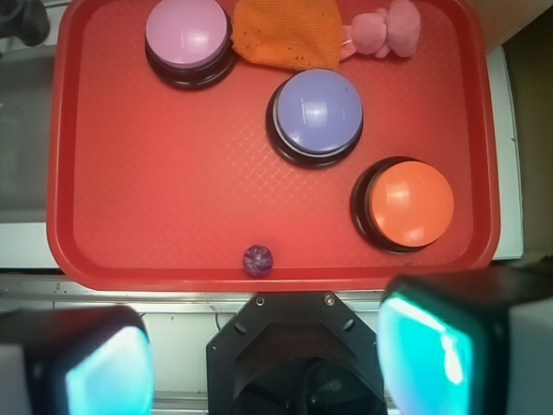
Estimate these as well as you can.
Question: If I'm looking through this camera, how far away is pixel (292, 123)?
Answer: ~9.8 inches

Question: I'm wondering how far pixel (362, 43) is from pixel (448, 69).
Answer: ~3.7 inches

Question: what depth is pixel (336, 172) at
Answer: ~11.2 inches

